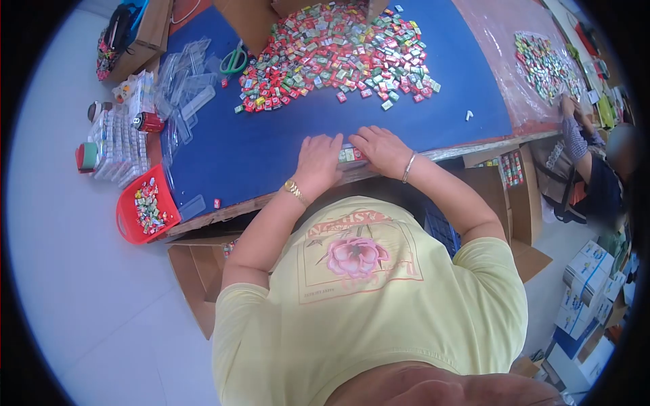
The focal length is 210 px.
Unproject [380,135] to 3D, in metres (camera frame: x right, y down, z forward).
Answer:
(0.104, -0.136, 0.376)

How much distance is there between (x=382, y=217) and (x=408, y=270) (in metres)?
0.137

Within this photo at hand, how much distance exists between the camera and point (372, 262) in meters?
0.236

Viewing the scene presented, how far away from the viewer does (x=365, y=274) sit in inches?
8.83

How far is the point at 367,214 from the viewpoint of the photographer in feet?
1.149

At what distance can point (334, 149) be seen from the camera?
388 millimetres

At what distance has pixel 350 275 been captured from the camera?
23.1cm

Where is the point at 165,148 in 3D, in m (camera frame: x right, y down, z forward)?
(-0.539, -0.192, 0.529)

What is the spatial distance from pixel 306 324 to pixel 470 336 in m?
0.168

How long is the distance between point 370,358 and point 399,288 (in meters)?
0.084

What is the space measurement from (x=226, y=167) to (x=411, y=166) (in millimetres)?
460

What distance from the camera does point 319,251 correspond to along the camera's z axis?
0.879ft

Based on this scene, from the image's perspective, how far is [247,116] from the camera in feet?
1.610

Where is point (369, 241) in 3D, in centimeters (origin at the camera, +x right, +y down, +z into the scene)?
(5.5, 4.5, 25.9)

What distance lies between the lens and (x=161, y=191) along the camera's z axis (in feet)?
1.836

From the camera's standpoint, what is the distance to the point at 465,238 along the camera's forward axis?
339mm

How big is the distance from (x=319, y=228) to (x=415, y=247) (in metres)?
0.168
